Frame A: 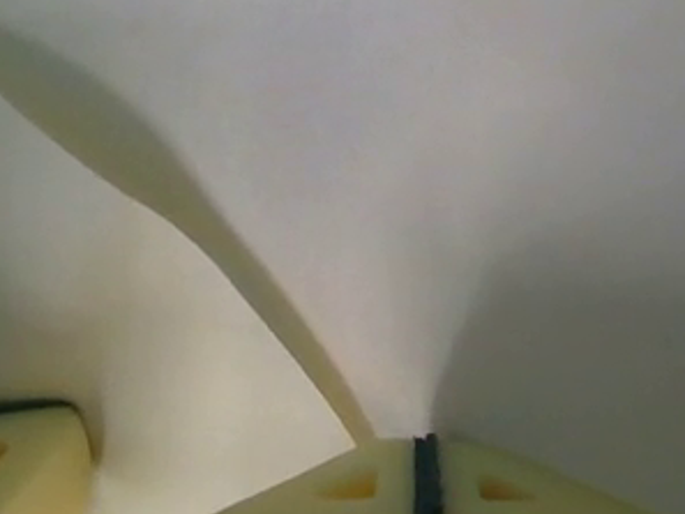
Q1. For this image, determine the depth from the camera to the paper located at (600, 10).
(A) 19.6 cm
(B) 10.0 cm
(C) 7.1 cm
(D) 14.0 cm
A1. (C) 7.1 cm

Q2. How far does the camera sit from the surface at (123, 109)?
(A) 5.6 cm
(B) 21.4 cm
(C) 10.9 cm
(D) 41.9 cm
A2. (C) 10.9 cm

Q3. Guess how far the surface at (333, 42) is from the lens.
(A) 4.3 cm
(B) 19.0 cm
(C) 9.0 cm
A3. (C) 9.0 cm

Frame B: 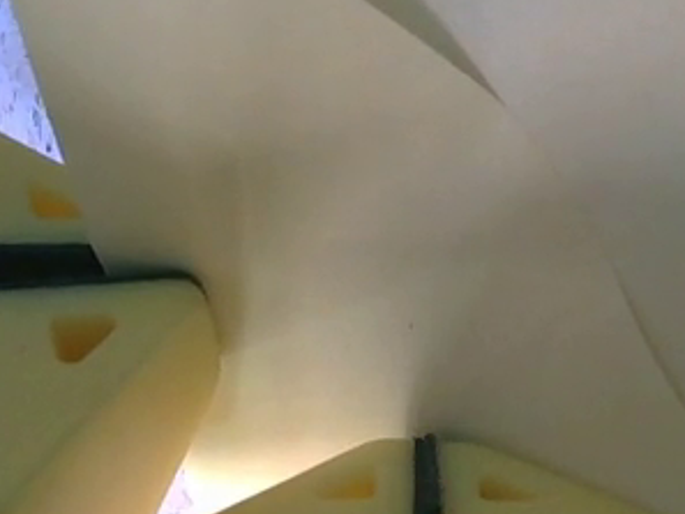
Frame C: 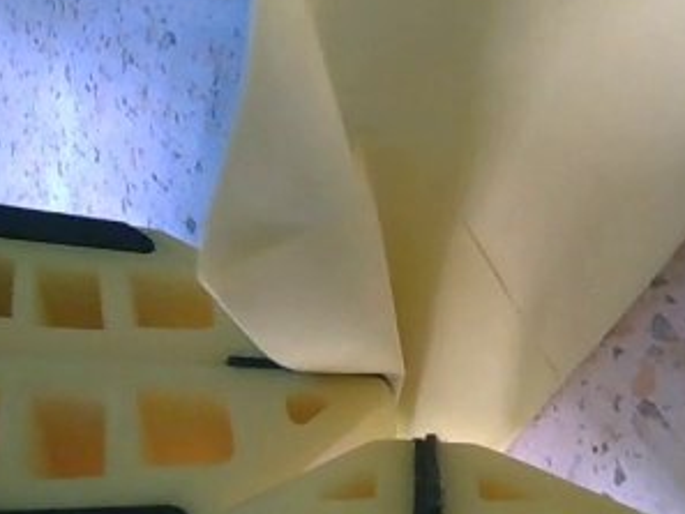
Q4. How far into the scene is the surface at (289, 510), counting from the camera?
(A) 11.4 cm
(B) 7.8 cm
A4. (B) 7.8 cm

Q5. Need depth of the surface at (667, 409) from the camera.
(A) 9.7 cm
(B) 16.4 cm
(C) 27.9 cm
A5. (A) 9.7 cm

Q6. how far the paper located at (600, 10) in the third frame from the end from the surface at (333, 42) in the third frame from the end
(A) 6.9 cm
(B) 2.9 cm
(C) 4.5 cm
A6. (B) 2.9 cm

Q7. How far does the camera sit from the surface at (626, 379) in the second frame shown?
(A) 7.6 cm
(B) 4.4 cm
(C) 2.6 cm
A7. (A) 7.6 cm

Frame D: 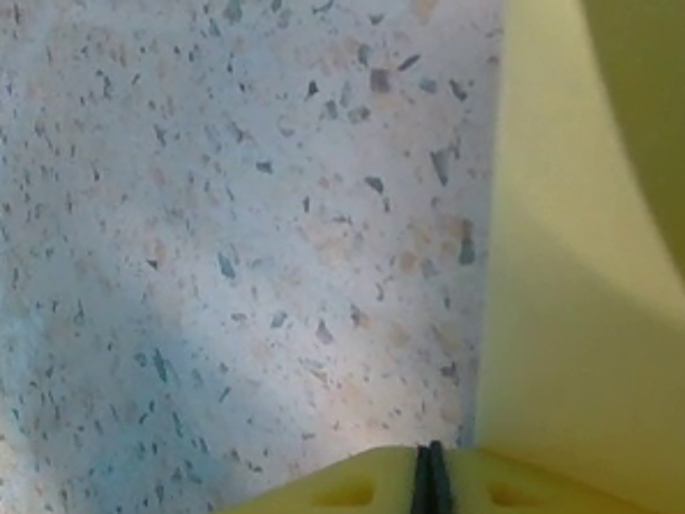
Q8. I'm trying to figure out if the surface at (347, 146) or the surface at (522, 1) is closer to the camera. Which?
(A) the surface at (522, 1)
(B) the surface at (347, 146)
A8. (A) the surface at (522, 1)

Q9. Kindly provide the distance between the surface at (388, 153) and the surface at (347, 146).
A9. 0.7 cm

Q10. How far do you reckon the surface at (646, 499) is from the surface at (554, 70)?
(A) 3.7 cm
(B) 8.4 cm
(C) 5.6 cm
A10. (A) 3.7 cm

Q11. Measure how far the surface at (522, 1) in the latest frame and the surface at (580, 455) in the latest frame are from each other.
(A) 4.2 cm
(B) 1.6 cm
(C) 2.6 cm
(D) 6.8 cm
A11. (A) 4.2 cm

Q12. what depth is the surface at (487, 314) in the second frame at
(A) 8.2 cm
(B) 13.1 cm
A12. (A) 8.2 cm

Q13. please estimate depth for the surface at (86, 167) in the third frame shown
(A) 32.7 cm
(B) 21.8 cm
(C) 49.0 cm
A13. (B) 21.8 cm

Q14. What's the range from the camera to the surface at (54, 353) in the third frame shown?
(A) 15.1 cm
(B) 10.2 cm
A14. (B) 10.2 cm

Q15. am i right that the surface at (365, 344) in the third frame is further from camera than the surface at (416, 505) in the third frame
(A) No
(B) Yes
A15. (B) Yes

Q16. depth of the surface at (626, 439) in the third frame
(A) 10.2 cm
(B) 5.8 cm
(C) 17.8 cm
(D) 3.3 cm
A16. (A) 10.2 cm

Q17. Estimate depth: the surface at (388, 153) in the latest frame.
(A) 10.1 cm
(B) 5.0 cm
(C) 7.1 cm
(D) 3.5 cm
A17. (A) 10.1 cm

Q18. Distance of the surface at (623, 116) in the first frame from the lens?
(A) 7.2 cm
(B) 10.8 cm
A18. (A) 7.2 cm

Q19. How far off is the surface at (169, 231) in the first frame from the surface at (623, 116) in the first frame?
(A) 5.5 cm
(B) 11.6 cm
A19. (A) 5.5 cm

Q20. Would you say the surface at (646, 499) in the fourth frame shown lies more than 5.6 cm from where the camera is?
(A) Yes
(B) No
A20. (A) Yes

